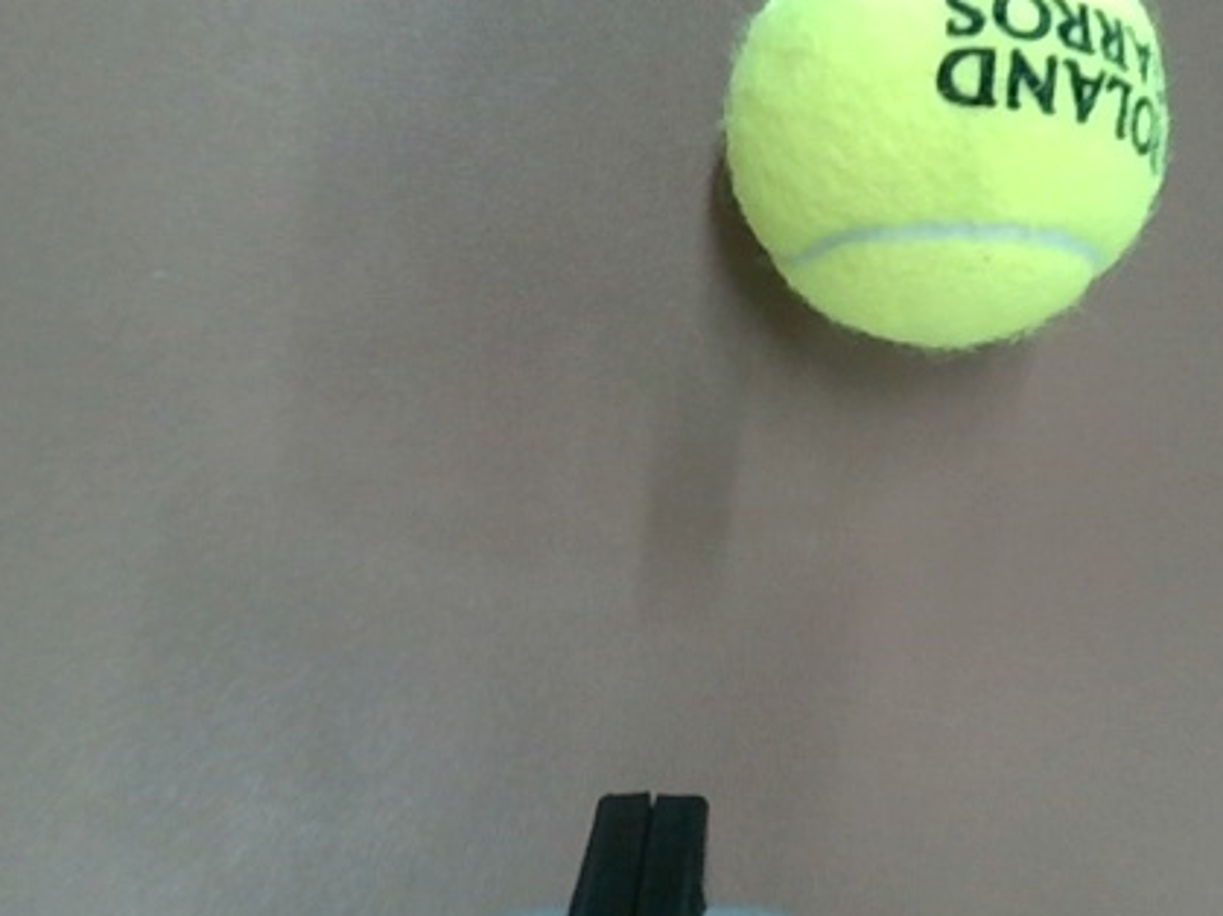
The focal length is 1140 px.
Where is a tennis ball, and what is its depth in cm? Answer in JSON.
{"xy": [944, 88], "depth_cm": 15.0}
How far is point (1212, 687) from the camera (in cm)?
24.1
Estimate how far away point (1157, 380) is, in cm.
22.8
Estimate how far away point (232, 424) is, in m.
0.191
